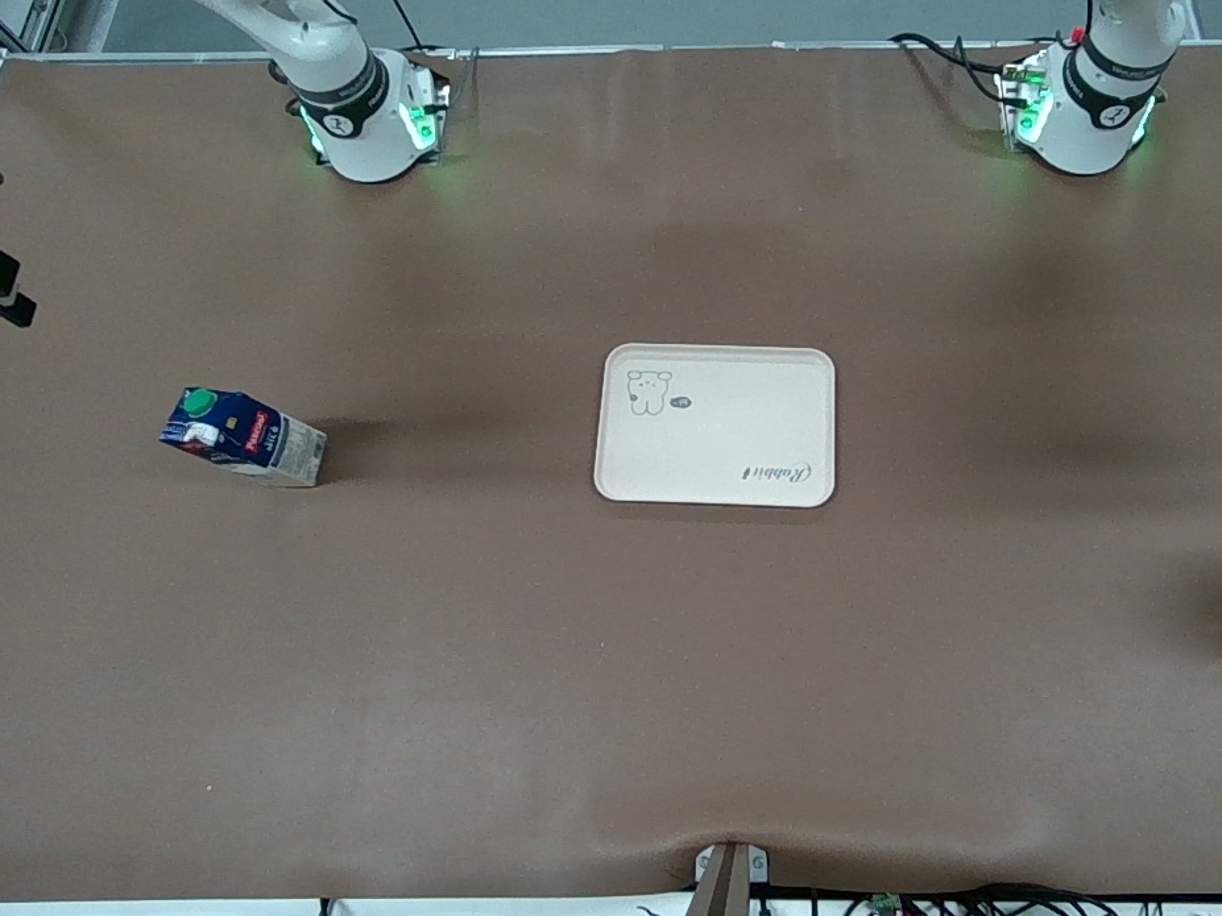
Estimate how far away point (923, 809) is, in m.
0.969
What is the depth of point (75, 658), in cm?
104.6
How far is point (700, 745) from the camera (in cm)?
100.0
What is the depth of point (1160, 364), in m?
1.158
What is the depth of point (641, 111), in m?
1.305
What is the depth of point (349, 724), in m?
1.016
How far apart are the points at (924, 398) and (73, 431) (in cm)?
113.0
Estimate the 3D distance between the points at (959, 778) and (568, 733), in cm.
44.9
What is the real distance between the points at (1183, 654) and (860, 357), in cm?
53.1
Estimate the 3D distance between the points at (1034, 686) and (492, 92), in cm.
114.1
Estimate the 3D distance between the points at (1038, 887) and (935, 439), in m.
0.526
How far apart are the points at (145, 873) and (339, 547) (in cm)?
40.2
